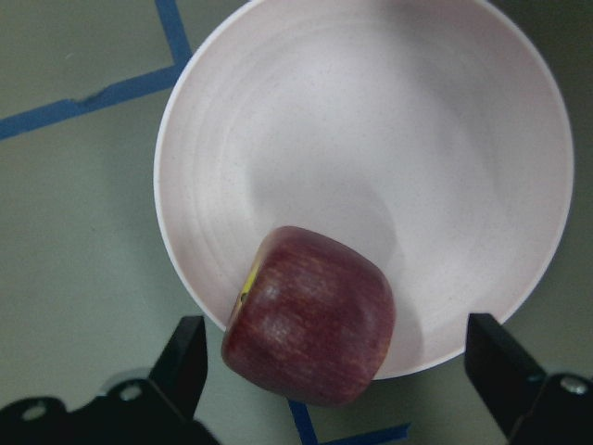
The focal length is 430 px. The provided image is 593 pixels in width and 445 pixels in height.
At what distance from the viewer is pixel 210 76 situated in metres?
0.20

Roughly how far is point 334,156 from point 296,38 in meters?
0.06

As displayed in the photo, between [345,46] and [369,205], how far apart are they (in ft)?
0.26

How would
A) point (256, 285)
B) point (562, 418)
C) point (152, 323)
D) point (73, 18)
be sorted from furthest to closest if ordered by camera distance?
point (152, 323) > point (73, 18) > point (256, 285) > point (562, 418)

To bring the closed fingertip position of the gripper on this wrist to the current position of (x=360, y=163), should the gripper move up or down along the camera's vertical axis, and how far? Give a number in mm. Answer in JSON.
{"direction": "up", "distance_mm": 68}

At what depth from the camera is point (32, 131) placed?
8.82 inches

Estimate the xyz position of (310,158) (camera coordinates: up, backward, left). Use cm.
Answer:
(3.2, -22.3, -0.3)

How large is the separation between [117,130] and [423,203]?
164 millimetres

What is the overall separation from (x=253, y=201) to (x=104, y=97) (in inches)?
3.61

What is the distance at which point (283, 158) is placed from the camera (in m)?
0.22

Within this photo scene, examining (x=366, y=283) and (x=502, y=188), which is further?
(x=502, y=188)

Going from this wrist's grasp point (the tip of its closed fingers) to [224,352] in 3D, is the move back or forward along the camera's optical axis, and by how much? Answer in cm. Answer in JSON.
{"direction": "forward", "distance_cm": 2.1}

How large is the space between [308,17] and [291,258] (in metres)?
0.11

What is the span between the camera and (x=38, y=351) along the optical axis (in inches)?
10.09

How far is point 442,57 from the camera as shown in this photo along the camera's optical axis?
0.672 feet

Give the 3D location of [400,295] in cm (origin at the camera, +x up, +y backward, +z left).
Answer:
(-4.1, -24.0, -5.3)

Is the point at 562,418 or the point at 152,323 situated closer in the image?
the point at 562,418

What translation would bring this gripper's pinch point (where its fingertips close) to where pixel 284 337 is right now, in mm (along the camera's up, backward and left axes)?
(-6, -5, 19)

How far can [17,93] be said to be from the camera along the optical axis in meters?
0.22

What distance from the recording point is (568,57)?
0.21 m

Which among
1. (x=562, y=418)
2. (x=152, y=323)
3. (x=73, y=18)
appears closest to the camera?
(x=562, y=418)

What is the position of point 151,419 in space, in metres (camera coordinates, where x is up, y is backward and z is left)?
(-0.040, -0.088, 0.031)

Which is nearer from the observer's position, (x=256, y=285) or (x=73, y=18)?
(x=256, y=285)

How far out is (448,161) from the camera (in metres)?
0.22

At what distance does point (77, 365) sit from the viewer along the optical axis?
0.849ft

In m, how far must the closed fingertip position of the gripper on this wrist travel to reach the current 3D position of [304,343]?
0.01

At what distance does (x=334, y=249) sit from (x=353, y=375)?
51mm
